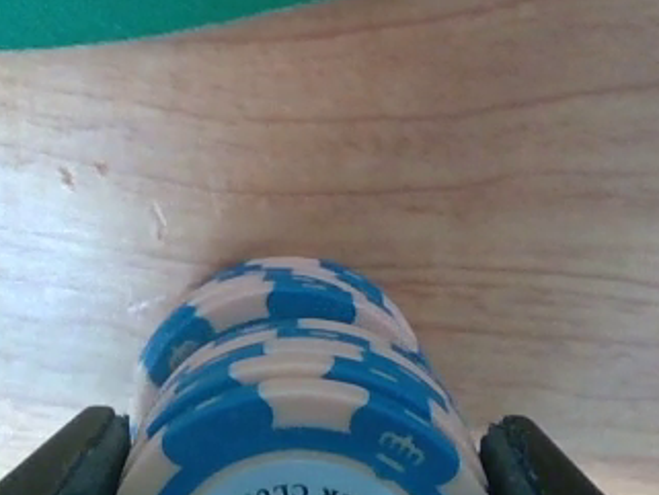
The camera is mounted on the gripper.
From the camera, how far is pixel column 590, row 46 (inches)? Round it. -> 4 inches
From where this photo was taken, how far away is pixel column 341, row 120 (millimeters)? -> 110 millimeters
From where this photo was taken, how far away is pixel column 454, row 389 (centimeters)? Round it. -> 12 centimeters
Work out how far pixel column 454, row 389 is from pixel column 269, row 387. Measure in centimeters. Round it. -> 5 centimeters
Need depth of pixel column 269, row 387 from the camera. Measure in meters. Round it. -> 0.08 meters
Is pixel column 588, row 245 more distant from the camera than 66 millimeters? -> yes
